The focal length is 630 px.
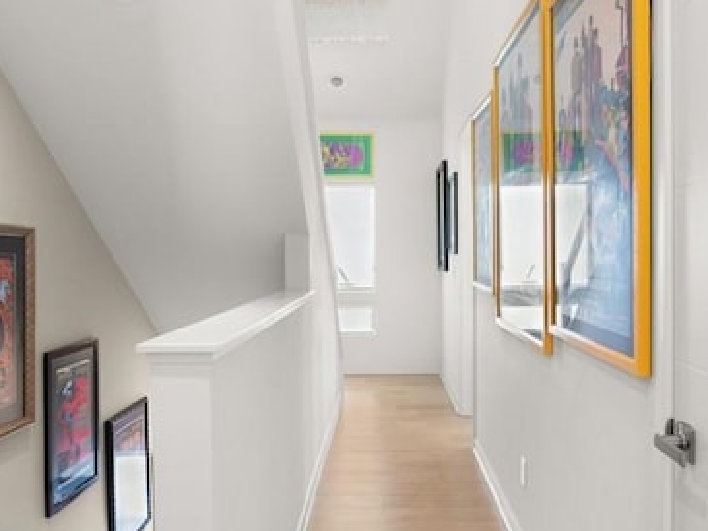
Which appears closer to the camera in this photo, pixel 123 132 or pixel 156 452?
pixel 156 452

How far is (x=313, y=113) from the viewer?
3121mm

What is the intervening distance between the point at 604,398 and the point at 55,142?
2.52 meters

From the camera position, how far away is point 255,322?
185 cm

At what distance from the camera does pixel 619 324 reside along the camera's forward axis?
1440 millimetres

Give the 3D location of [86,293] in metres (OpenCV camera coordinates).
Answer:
(-1.36, 0.14, 3.28)

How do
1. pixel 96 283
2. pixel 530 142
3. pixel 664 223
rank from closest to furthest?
pixel 664 223 < pixel 530 142 < pixel 96 283

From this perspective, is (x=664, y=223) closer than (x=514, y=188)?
Yes

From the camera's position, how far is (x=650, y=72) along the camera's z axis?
1.28 meters

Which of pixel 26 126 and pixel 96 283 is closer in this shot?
pixel 26 126

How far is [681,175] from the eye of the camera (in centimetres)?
120

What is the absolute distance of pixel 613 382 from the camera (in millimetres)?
1535

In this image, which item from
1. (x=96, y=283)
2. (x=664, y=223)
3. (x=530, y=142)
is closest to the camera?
(x=664, y=223)

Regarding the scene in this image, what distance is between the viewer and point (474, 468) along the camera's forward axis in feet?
11.7

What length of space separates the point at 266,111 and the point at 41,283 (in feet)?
4.27

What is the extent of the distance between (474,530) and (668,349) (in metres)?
1.85

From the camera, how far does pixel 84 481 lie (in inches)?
128

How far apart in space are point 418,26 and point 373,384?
3.17 meters

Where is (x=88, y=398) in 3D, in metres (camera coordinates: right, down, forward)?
(-1.34, 0.67, 3.27)

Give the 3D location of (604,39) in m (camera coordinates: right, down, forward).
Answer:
(0.61, -0.55, 1.48)

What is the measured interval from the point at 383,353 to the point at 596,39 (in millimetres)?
4838

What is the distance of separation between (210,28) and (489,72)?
1653 millimetres

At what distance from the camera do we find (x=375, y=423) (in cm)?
448
